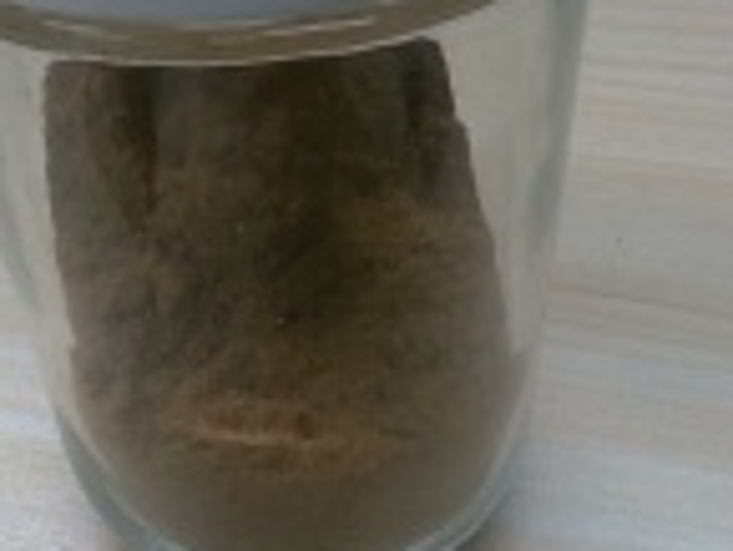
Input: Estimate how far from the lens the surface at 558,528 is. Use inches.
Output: 5.3 in.
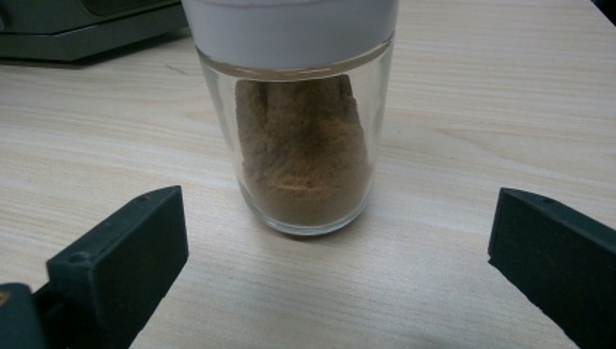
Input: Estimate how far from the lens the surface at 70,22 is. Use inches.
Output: 8.9 in.
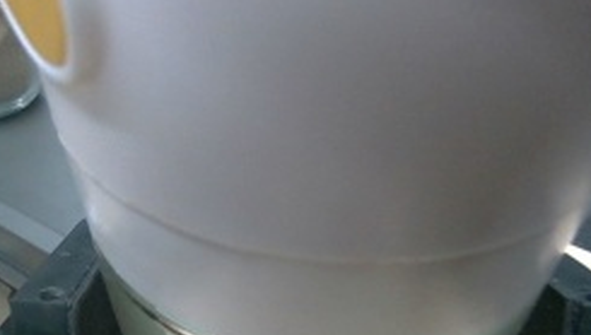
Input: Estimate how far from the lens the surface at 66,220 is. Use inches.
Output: 8.6 in.
